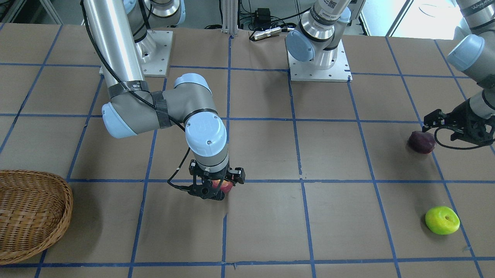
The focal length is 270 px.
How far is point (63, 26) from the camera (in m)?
1.16
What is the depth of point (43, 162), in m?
0.86
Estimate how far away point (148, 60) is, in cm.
107.3
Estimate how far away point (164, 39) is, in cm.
114.1
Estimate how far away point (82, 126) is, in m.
0.92
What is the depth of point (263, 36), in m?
1.17
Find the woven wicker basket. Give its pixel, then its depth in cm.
(36, 206), 76.8 cm
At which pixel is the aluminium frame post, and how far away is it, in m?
(229, 7), 1.086 m
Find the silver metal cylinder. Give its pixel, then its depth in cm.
(275, 31), 121.2 cm
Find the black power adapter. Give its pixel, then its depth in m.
(263, 17), 2.229 m
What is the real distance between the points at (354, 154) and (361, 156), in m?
0.02
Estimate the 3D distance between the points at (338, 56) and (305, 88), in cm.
22.3
